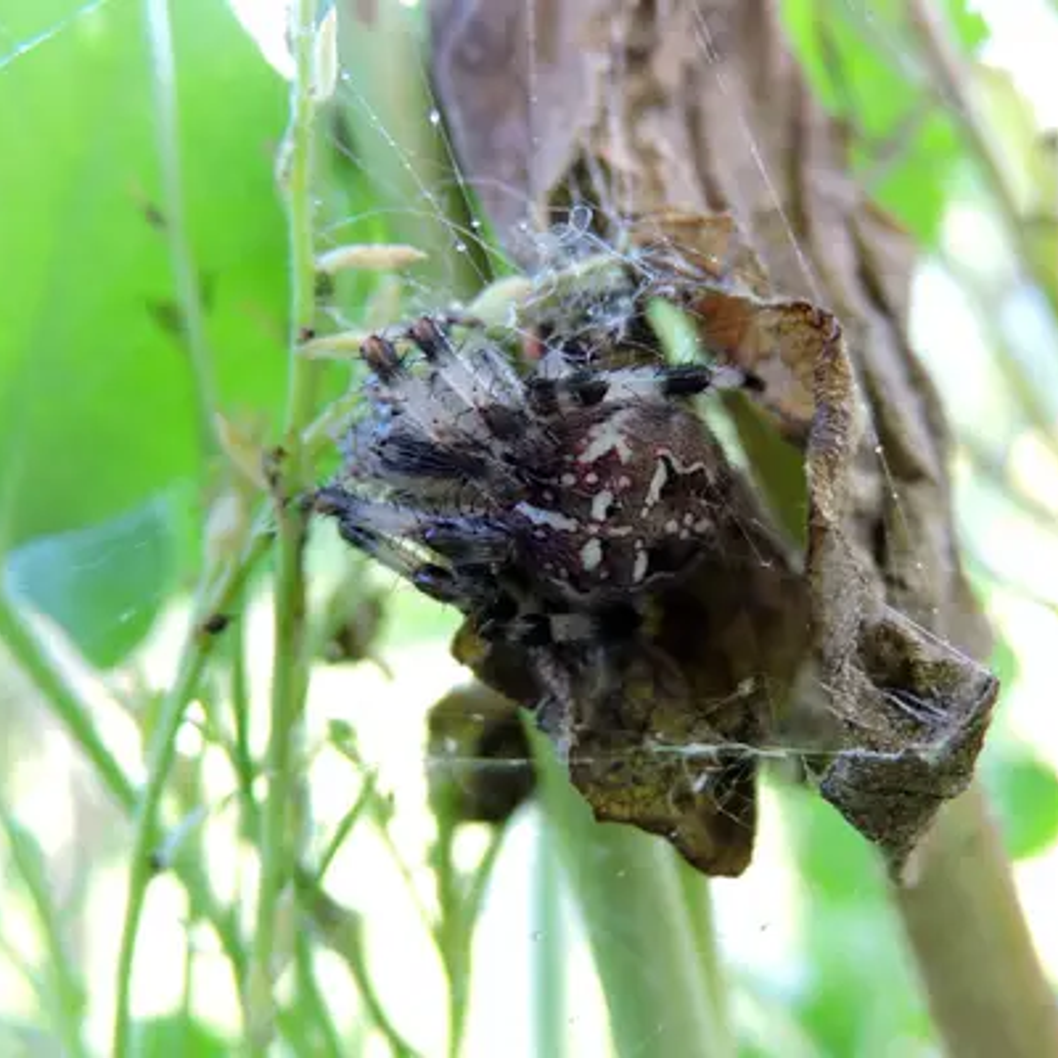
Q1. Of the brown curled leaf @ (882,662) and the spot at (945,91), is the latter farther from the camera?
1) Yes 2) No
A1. 1

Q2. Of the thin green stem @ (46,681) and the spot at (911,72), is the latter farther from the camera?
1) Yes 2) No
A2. 1

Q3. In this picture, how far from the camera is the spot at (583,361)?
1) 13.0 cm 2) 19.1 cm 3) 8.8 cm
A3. 3

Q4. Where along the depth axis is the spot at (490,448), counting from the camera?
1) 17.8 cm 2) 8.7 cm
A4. 2

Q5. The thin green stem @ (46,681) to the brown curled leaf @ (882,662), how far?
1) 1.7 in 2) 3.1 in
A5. 1

